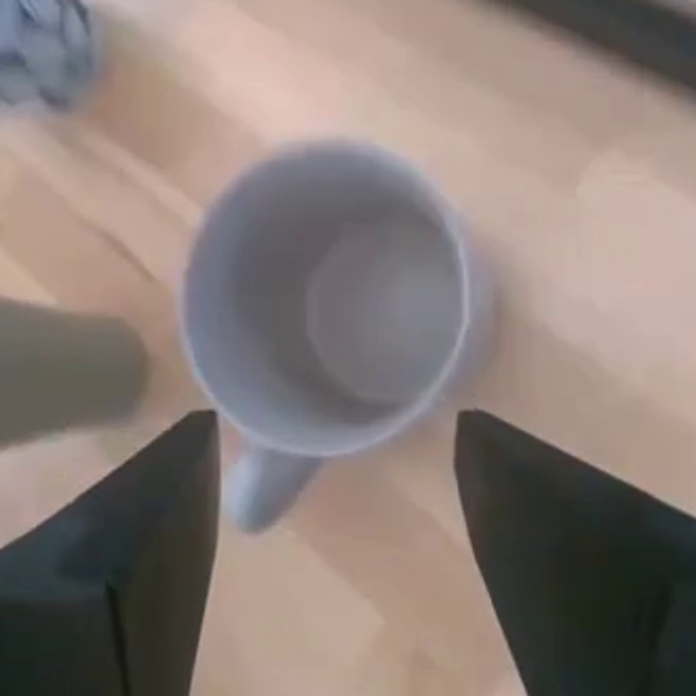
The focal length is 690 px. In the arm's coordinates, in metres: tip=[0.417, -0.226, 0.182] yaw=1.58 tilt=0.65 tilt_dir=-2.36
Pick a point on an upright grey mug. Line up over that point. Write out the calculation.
Upright grey mug: at (327, 304)
Going straight down, the gripper lands at: (521, 422)
Error right in the picture: about -0.084 m
Error up in the picture: about 0.053 m
Picture right, in the arm's axes = (cos(yaw), sin(yaw)) = (cos(1.58), sin(1.58)) = (-0.009, 1.000)
Picture up, in the arm's axes = (-sin(yaw), cos(yaw)) = (-1.000, -0.009)
Move = error right * picture right + error up * picture up = -0.084 * (-0.009, 1.000) + 0.053 * (-1.000, -0.009) = (-0.052, -0.084) m
Goal = tip + move = (0.417, -0.226) + (-0.052, -0.084) = (0.365, -0.310) m
Distance to move = sqrt((-0.052)^2 + (-0.084)^2) = 0.099 m
Already lined up (within 0.02 m)? 0.099 >= 0.02, so no
